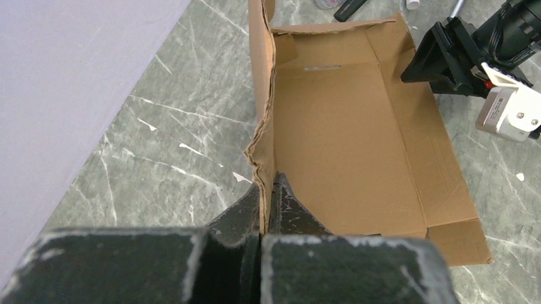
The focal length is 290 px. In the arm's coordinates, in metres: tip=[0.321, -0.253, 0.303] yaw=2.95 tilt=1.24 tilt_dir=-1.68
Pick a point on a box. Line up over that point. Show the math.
Box: at (350, 134)
Spot straight below the gripper: (329, 222)
Error right in the image ≈ 0.037 m
Error up in the image ≈ 0.116 m
Image right, in the arm's axes = (cos(yaw), sin(yaw)) = (cos(2.95), sin(2.95)) = (-0.982, 0.190)
Image up, in the arm's axes = (-sin(yaw), cos(yaw)) = (-0.190, -0.982)
Move = error right × image right + error up × image up = 0.037 × (-0.982, 0.190) + 0.116 × (-0.190, -0.982) = (-0.058, -0.107) m
New position = tip + move = (0.321, -0.253) + (-0.058, -0.107) = (0.263, -0.360) m
Distance to move = √((-0.058)² + (-0.107)²) = 0.122 m
Lined up to begin with (within 0.02 m)? 0.122 ≥ 0.02, so no
